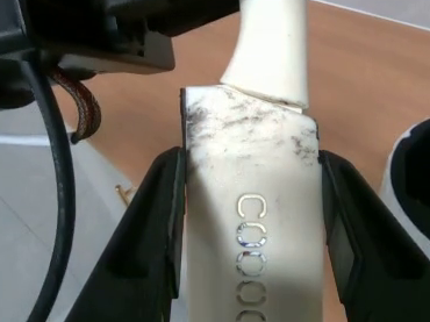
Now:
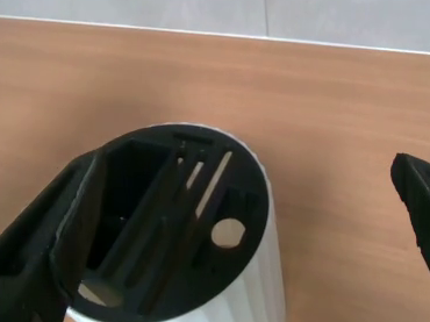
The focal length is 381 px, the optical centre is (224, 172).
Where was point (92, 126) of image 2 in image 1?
[314, 97]
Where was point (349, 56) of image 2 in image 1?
out of view
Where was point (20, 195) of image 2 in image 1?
hidden
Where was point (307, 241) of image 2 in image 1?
out of view
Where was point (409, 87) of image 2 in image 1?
out of view
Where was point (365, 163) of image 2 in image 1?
out of view
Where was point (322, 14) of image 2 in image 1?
out of view
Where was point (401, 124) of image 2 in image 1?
out of view
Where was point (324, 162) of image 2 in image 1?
out of view
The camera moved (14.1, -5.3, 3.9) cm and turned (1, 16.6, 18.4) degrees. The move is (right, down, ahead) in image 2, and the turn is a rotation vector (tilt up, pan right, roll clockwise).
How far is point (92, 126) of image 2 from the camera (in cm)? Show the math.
In image 1: (314, 97)
Lens distortion: small
With the camera's turn undone = (314, 97) rotated by (-1, -16.6, -18.4) degrees = (177, 98)
Parallax in x = 177 - 92 = 85 px
Pixels from centre = 177 - 224 = -47 px
Depth = (focal length * move right - pixels from centre * move ahead) / parallax = (381 * 14.1 - (-47) * 3.9) / 85 = (5372.1 - (-183.3)) / 85 = 5555.4 / 85 = 65.4 cm
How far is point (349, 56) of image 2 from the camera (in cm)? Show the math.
In image 1: out of view, so can't triangulate
Depth ~ 60.4 cm
